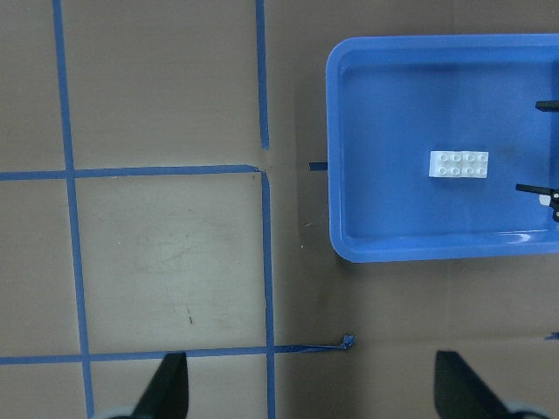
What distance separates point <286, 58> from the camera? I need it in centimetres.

49.4cm.

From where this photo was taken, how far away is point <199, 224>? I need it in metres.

0.512m.

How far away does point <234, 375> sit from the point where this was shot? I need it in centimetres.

53.6cm.

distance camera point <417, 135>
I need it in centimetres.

51.1cm.

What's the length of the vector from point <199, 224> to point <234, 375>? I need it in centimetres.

20.6cm.

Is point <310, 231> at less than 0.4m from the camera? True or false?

False.

